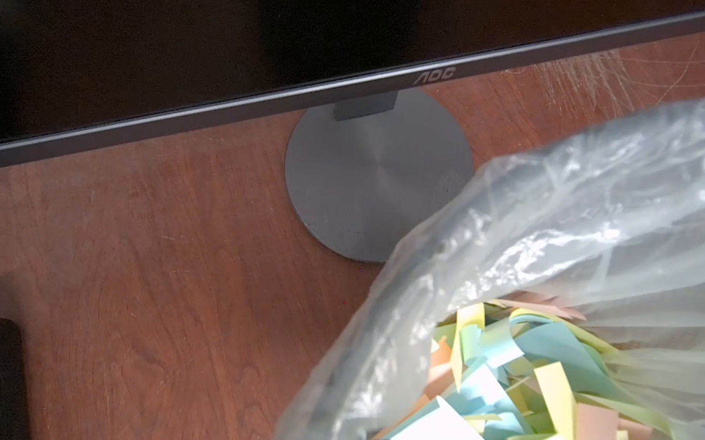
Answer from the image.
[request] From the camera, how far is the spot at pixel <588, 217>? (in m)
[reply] 0.113 m
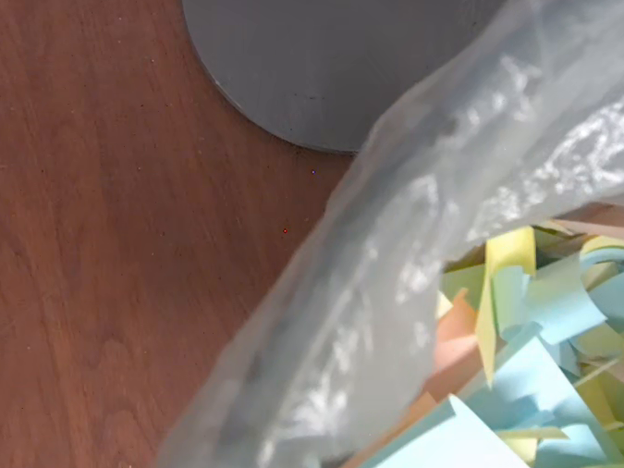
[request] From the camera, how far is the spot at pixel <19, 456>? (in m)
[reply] 0.310 m
